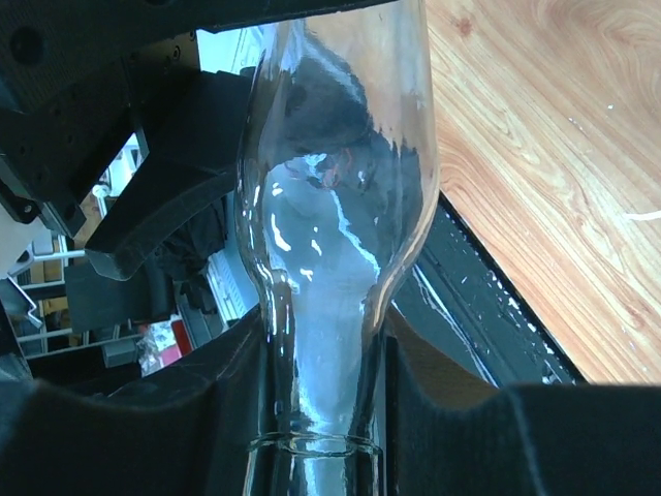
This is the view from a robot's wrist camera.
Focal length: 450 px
If I'm looking through this camera, how far away is the spot at (29, 234)?

About 5.7 inches.

What depth would a depth sensor at the camera report for the spot at (5, 432)?

About 1.3 inches.

please estimate depth for the spot at (579, 330)

About 12.2 inches.

Find the distance between the spot at (624, 210) and the camera.

About 10.9 inches.

